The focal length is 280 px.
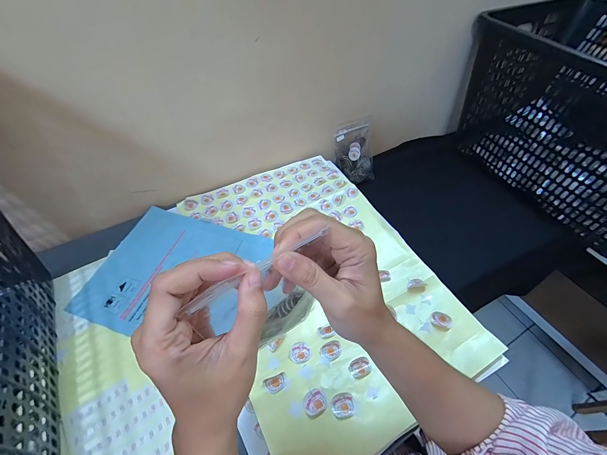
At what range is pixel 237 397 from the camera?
0.540ft

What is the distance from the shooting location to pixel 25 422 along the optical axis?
1.092ft

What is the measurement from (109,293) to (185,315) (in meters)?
0.357

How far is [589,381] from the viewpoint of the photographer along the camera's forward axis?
118.8 cm

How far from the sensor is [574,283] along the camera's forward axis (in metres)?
1.330

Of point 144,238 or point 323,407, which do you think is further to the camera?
point 144,238

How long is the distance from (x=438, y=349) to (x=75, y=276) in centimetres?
55.8

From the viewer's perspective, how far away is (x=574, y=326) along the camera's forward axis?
4.384 feet

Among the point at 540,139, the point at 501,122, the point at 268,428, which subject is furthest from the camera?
the point at 501,122

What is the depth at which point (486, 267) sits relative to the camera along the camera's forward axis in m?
0.862

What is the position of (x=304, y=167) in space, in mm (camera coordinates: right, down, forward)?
(3, -133, 621)

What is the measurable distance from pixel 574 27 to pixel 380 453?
1.051 metres

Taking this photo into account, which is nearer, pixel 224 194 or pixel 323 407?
pixel 323 407

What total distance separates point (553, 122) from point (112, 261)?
836 mm

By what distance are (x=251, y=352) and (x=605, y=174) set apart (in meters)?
0.712

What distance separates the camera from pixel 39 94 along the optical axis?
1.126 feet

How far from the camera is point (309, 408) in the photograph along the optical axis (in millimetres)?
329

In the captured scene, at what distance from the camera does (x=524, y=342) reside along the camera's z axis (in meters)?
1.351

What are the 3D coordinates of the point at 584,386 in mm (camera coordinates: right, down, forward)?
(1197, 678, 1201)

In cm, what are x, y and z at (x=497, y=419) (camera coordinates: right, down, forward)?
(16.6, 16.4, 24.1)

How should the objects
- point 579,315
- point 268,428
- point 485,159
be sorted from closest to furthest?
point 268,428, point 485,159, point 579,315

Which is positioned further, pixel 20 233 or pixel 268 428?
pixel 20 233

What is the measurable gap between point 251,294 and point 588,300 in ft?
5.916
